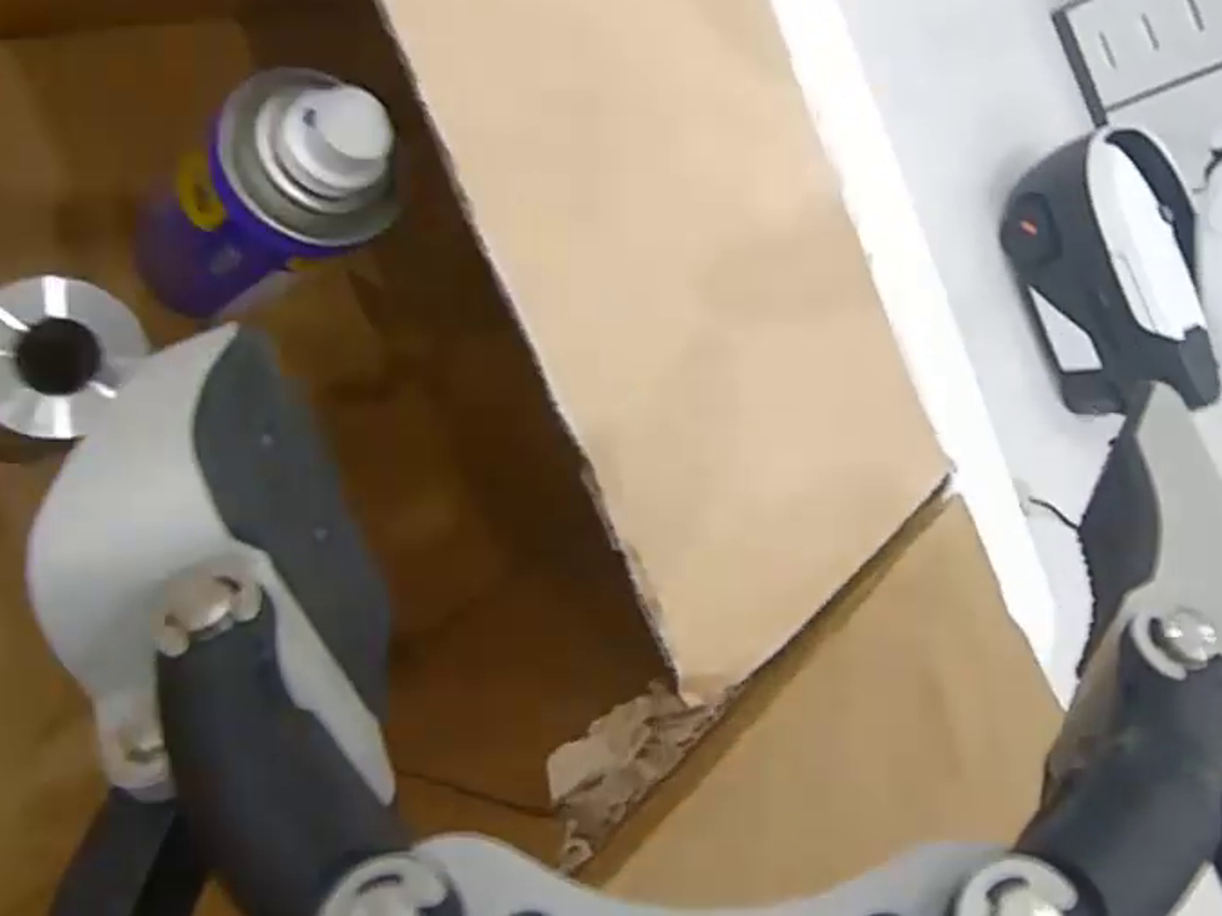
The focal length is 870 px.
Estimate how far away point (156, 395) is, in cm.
8.7
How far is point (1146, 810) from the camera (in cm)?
7.0
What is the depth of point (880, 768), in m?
0.202
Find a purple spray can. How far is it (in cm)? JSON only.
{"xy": [254, 203], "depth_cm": 19.5}
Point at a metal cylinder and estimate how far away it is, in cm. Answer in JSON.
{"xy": [28, 370], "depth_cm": 19.4}
